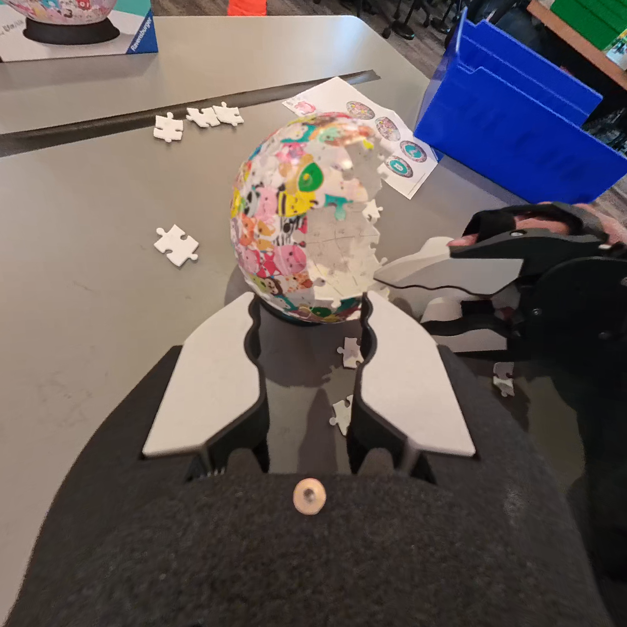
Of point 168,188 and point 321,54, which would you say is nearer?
point 168,188

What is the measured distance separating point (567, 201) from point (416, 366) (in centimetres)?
52.6

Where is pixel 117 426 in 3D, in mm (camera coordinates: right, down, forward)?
(-49, 28, 65)

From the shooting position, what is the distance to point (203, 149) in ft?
0.891

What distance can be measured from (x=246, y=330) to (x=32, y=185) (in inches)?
9.64

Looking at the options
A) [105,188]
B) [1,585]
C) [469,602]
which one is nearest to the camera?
[469,602]

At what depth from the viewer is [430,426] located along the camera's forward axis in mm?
65

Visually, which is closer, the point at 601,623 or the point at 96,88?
the point at 601,623

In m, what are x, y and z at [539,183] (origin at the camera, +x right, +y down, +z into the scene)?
(0.346, -0.199, 0.402)

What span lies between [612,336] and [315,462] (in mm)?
209

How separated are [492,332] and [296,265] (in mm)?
157

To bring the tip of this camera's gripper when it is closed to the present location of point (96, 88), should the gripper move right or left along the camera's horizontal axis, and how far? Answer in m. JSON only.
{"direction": "left", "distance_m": 0.215}

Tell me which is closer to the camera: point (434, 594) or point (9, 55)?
point (434, 594)

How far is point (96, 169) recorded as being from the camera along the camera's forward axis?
226 mm

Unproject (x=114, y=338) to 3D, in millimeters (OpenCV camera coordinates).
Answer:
(-135, 17, 179)

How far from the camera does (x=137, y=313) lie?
7.48 inches

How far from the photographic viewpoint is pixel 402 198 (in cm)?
33.8

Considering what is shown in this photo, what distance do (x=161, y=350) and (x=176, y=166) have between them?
182mm

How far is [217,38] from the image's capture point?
35.9cm

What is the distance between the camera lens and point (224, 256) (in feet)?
0.751

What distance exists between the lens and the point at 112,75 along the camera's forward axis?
0.903 feet

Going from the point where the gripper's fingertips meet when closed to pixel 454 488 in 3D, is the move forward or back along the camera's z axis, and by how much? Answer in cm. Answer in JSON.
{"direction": "back", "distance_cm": 8.9}

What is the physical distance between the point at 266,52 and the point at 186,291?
404 mm

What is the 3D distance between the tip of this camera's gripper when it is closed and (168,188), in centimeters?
19.3

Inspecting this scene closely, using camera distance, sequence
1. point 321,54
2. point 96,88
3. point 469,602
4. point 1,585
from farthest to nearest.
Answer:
point 321,54, point 96,88, point 1,585, point 469,602

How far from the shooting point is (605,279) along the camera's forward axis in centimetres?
14.9

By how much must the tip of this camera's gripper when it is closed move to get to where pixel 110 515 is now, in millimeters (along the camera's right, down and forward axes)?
(-37, 48, -93)
